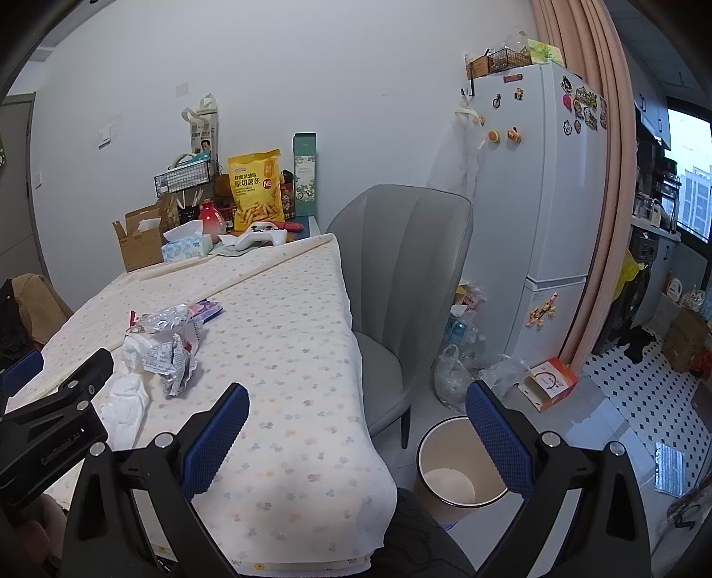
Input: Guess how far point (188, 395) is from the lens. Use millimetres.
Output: Depth: 267 millimetres.
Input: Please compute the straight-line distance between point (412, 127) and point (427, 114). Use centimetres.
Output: I'd say 10.8 centimetres.
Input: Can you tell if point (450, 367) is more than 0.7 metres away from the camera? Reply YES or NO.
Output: YES.
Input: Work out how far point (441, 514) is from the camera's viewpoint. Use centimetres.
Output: Roughly 46.9 centimetres from the viewpoint.
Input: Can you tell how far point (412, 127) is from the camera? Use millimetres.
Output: It's about 1028 millimetres away.
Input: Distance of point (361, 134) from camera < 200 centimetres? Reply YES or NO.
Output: YES.
